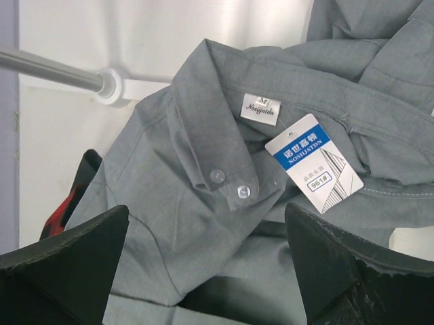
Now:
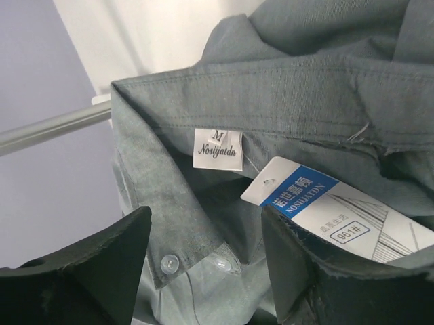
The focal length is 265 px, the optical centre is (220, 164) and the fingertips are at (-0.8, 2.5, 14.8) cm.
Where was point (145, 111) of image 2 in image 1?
[217, 68]
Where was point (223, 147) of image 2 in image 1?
[264, 109]
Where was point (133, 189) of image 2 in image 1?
[185, 119]
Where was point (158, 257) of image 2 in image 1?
[207, 170]
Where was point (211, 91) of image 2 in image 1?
[264, 74]
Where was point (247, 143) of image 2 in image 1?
[283, 109]
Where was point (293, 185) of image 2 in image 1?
[304, 139]
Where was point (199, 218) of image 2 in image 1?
[244, 148]
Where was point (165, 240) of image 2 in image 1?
[214, 159]
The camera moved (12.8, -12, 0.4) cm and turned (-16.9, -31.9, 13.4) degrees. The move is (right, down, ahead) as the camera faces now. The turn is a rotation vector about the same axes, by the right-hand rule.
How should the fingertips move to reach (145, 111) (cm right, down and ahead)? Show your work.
Match in image 1: (217, 68)
Lens distortion: small
With the camera's turn undone = (217, 68) rotated by (16.9, 31.9, -13.4) degrees = (351, -77)
Shift in x = 351 - 145 = 206 px
Pixels from centre = 351 - 220 = 131 px
Depth = (focal length × move right - pixels from centre × move ahead) / shift = (265 × 12.8 - 131 × 0.4) / 206 = (3392 - 52.4) / 206 = 3339.6 / 206 = 16.2 cm
Right of the camera = (x - centre x) × depth / focal length = (145 - 220) × 16.2 / 265 = -4.6 cm
Down from the camera = (y - centre y) × depth / focal length = (111 - 164) × 16.2 / 265 = -3.2 cm
Offset = (right, down, depth) - fingertips = (-4.6, -3.2, 16.2) - (-0.8, 2.5, 14.8) = (-3.8, -5.7, 1.4) cm
Would the fingertips close on that exact spot? no
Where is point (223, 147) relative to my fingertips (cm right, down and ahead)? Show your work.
Match in image 1: (264, 109)
Lens distortion: small
With the camera's turn undone = (264, 109) rotated by (16.9, 31.9, -13.4) degrees = (439, -53)
Shift in x = 439 - 223 = 216 px
Pixels from centre = 439 - 220 = 219 px
Depth = (focal length × move right - pixels from centre × move ahead) / shift = (265 × 12.8 - 219 × 0.4) / 216 = (3392 - 87.6) / 216 = 3304.4 / 216 = 15.3 cm
Right of the camera = (x - centre x) × depth / focal length = (223 - 220) × 15.3 / 265 = 0.2 cm
Down from the camera = (y - centre y) × depth / focal length = (147 - 164) × 15.3 / 265 = -1.0 cm
Offset = (right, down, depth) - fingertips = (0.2, -1.0, 15.3) - (-0.8, 2.5, 14.8) = (1.0, -3.5, 0.5) cm
Would the fingertips close on that exact spot? no
